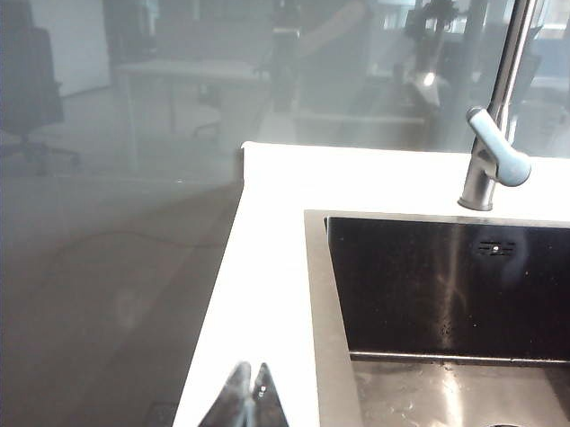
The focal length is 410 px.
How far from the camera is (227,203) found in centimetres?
65.5

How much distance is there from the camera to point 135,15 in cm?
55.4

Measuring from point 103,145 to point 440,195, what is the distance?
0.512m

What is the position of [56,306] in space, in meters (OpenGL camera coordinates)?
(-0.400, -0.162, -0.726)

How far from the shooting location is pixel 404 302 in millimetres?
541

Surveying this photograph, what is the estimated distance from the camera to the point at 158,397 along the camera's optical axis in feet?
2.654

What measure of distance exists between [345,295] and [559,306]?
0.292 meters

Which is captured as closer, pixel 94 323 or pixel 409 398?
pixel 409 398

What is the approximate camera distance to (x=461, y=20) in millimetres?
559

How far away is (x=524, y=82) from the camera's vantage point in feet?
1.939

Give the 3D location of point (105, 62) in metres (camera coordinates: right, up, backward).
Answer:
(-0.249, 0.210, -0.576)

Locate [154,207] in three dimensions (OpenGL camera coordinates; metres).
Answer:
(-0.208, 0.010, -0.657)

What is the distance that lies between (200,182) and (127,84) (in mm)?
172

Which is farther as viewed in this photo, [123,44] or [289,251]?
[123,44]

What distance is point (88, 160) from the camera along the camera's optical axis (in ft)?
2.061

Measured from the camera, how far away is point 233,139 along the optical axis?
618mm

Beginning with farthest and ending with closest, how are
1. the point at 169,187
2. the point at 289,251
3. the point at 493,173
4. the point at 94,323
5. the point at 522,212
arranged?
the point at 94,323, the point at 169,187, the point at 522,212, the point at 493,173, the point at 289,251

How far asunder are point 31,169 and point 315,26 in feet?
1.549

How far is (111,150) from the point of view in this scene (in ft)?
2.042

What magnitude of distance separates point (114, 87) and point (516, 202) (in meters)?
0.608

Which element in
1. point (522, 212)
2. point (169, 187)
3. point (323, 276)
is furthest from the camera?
point (169, 187)

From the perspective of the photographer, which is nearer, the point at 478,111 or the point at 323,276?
the point at 323,276

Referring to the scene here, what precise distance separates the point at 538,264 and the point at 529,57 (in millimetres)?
295
